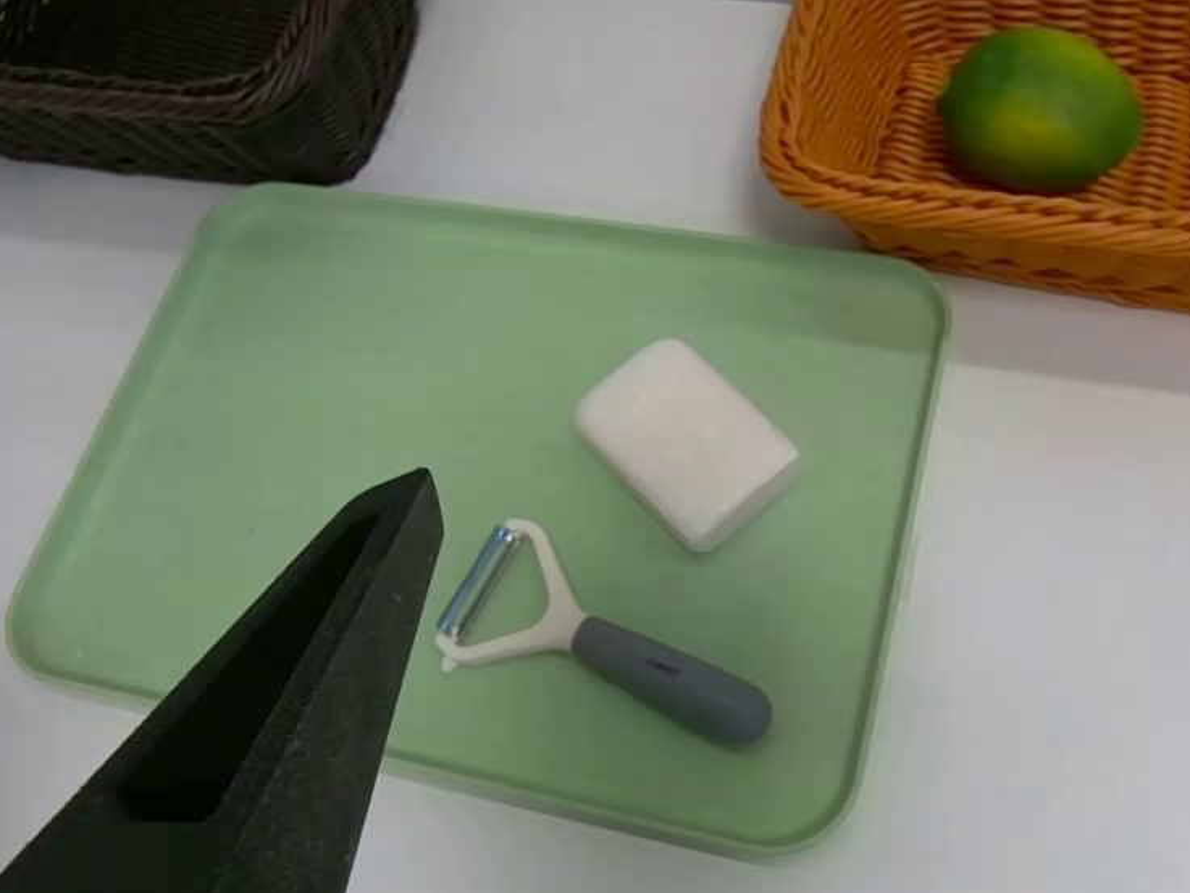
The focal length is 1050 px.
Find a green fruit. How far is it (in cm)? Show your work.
Location: (1040, 110)
Edges: (938, 109), (1140, 109)
Size in pixels = 1140 - 938 = 202 px
True size ≈ 8.3 cm
Distance from the camera = focal length * true size / size in pixels = 1050 * 8.3 / 202 = 43.1 cm
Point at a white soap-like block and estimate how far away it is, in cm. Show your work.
Location: (675, 430)
Edges: (633, 492), (736, 392)
Size in pixels = sqrt((736 - 633)^2 + (492 - 392)^2) = 144 px
True size ≈ 6.0 cm
Distance from the camera = focal length * true size / size in pixels = 1050 * 6.0 / 144 = 43.8 cm
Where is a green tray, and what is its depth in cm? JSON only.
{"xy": [388, 333], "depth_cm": 50.6}
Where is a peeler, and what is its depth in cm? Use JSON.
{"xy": [690, 688], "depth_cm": 40.0}
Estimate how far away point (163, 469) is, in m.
0.491
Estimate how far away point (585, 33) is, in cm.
56.9
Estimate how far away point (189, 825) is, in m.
0.072
